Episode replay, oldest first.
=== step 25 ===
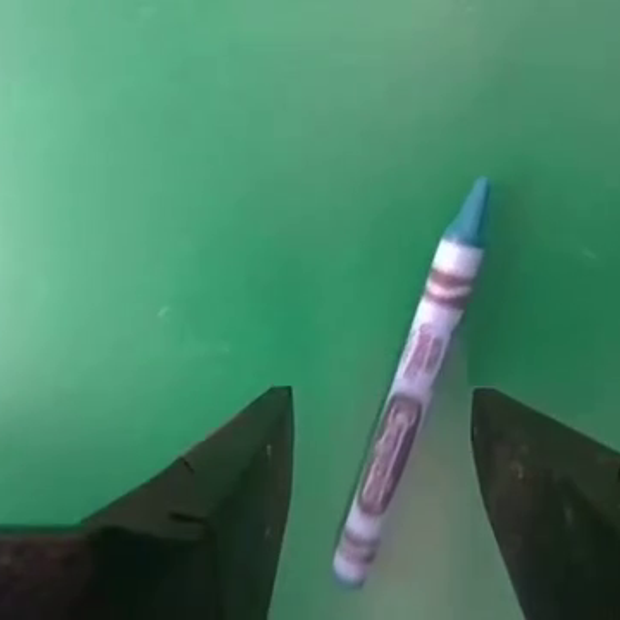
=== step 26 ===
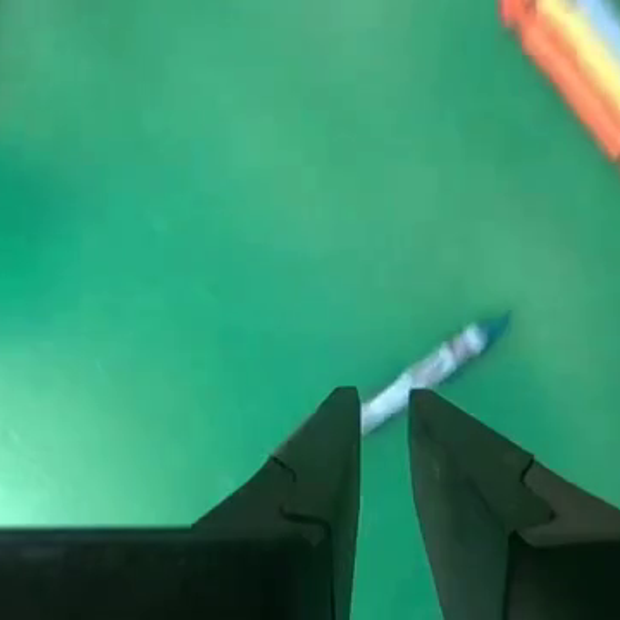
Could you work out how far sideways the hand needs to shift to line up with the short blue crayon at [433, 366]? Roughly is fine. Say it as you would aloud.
Right by one inch.
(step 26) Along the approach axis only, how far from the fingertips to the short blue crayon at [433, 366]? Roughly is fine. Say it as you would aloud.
Three inches.
